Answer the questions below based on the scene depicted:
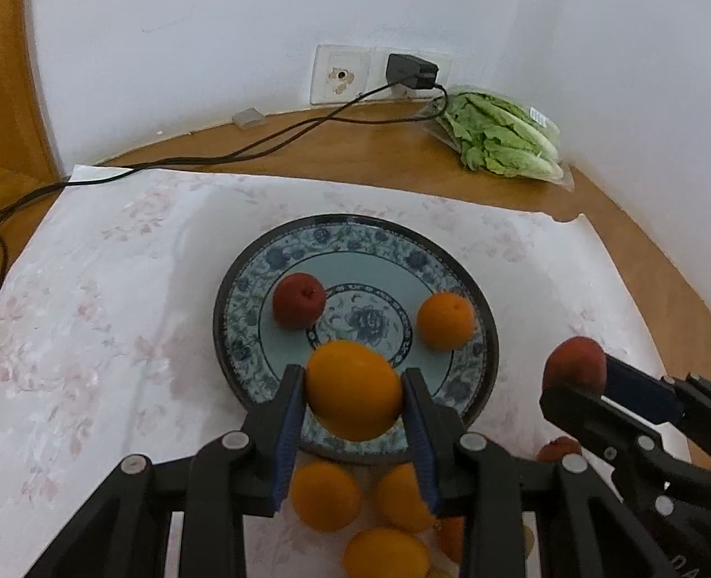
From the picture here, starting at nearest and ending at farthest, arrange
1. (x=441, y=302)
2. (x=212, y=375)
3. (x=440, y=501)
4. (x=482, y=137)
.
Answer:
(x=440, y=501) < (x=212, y=375) < (x=441, y=302) < (x=482, y=137)

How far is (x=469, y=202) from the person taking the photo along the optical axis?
34.6 cm

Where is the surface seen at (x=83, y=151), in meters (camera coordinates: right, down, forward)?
(-0.293, -0.150, 0.265)

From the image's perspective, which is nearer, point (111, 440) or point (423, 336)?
point (111, 440)

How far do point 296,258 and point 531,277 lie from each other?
204 mm

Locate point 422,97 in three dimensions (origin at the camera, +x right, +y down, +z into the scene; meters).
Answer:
(0.114, -0.324, 0.515)

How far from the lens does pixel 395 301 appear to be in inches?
9.06

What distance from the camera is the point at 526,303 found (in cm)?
26.1

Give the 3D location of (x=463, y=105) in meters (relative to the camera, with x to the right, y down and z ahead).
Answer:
(0.144, -0.242, 0.395)

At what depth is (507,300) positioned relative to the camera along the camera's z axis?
0.849ft

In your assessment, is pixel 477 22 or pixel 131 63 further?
pixel 477 22

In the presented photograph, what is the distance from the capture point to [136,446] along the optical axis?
14.1cm

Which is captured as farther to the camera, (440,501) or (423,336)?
(423,336)

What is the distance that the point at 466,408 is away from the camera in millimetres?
180

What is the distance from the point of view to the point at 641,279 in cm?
34.9

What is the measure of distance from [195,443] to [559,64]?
73.1 cm

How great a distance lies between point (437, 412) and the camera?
0.300ft

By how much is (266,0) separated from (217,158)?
195mm

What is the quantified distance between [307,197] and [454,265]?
0.464 feet

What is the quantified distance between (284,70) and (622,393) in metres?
0.448

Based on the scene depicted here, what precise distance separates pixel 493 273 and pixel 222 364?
221 millimetres

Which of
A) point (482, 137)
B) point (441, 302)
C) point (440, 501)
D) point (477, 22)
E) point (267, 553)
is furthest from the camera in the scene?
point (477, 22)

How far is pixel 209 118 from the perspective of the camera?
346mm
